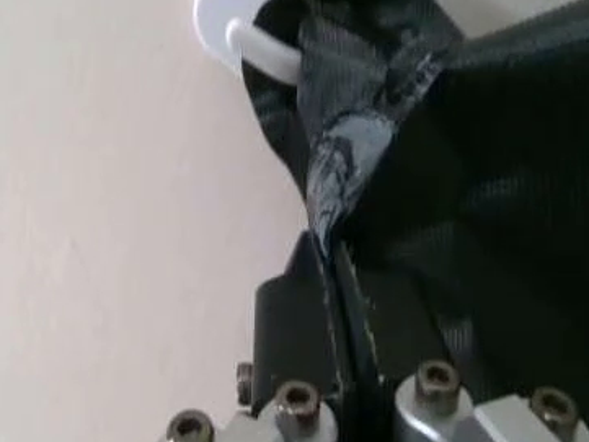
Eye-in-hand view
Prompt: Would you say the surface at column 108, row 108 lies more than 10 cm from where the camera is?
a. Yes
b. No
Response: a. Yes

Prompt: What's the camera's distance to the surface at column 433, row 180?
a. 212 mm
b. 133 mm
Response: b. 133 mm

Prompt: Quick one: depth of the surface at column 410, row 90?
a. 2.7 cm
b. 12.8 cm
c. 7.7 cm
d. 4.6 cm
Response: b. 12.8 cm

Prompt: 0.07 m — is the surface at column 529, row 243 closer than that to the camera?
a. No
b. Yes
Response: a. No

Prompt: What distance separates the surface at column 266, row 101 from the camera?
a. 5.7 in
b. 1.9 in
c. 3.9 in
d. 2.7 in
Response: a. 5.7 in

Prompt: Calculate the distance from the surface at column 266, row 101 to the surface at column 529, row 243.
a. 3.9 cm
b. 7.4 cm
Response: b. 7.4 cm

